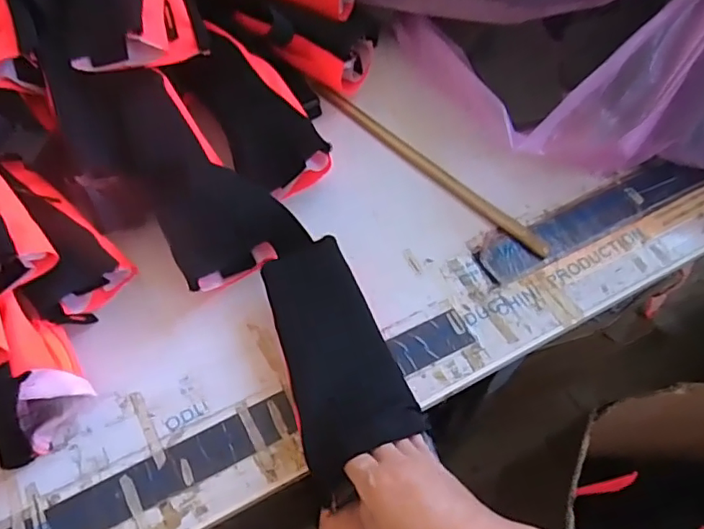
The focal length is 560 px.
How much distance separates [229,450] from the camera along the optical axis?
0.461 meters

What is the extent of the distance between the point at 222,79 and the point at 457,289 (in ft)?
1.142

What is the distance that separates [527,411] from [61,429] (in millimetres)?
1060

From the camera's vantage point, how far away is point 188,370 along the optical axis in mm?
499

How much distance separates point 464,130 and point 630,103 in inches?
6.14

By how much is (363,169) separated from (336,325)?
20.1cm

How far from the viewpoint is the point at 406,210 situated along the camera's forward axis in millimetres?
587

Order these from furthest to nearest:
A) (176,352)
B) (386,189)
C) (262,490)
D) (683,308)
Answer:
(683,308), (386,189), (176,352), (262,490)

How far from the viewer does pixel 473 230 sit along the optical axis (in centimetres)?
57.5

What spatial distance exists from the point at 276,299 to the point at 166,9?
0.332 metres

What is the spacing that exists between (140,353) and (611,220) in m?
0.486

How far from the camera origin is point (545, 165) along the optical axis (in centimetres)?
56.9

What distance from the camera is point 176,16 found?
1.948 feet

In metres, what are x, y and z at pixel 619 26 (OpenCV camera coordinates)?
(0.295, -0.261, 0.641)

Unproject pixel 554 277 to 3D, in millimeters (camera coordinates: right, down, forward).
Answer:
(198, 13, 550)

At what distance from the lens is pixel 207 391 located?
1.604 feet

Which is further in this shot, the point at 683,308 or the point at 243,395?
the point at 683,308

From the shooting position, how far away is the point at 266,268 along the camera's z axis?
0.508 m

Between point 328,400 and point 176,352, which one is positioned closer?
point 328,400

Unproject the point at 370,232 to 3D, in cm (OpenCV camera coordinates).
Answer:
(1.9, -3.2, 58.1)

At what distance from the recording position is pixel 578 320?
0.531m

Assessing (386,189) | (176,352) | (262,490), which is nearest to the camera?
(262,490)

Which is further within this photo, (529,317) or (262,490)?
(529,317)
